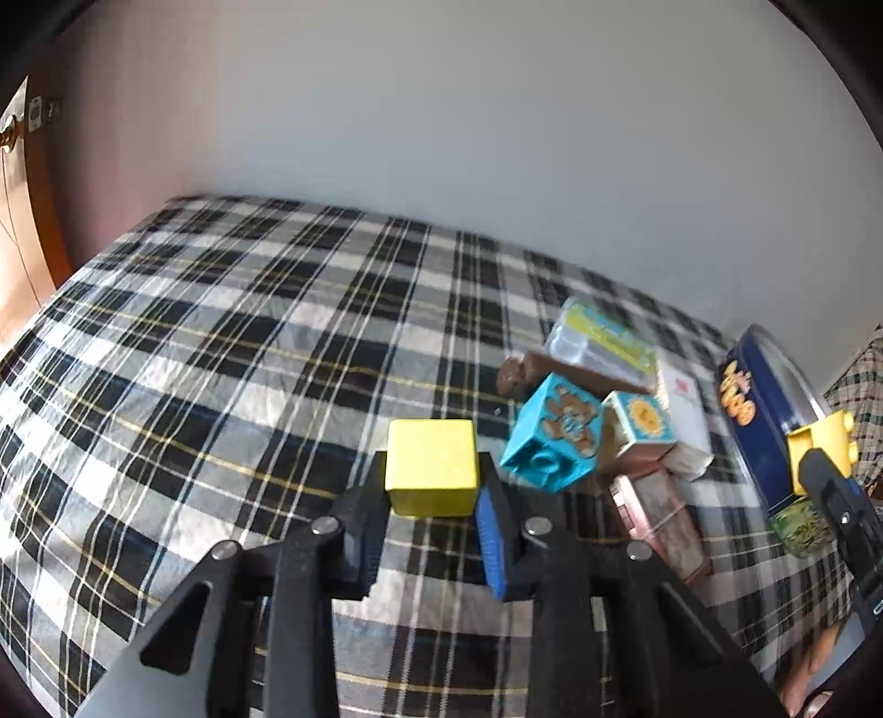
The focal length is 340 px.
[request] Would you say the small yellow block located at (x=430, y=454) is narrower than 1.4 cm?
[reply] No
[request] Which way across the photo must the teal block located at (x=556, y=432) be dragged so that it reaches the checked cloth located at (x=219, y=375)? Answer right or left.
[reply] Left
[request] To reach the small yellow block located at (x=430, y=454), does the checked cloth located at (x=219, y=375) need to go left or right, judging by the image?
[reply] Right
